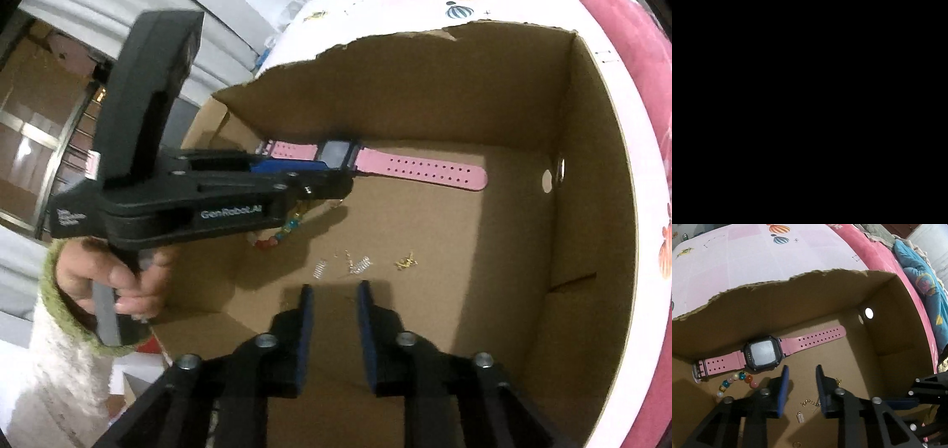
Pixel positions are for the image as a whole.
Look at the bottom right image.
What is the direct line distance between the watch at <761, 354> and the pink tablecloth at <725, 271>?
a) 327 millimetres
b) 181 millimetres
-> b)
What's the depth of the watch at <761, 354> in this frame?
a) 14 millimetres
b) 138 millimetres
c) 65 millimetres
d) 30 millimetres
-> b)
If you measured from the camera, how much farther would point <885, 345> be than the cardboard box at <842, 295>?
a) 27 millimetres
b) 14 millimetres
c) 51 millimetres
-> c)
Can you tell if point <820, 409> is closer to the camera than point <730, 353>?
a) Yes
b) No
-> b)
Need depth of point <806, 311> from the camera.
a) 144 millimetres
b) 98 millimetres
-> a)
